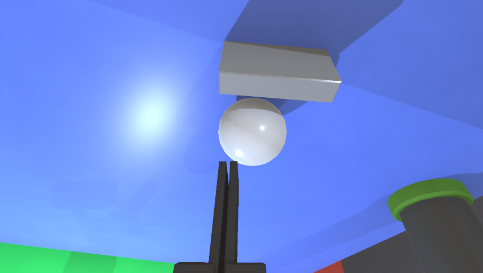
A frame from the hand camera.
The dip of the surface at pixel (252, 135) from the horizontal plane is 39 deg.
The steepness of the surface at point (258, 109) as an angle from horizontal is 83 deg.
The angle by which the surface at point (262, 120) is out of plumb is 27 deg.
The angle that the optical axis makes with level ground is 43 deg.
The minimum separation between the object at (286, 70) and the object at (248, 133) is 18 mm.
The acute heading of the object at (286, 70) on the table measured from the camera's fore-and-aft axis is 87 deg.
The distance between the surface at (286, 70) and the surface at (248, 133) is 50 mm.
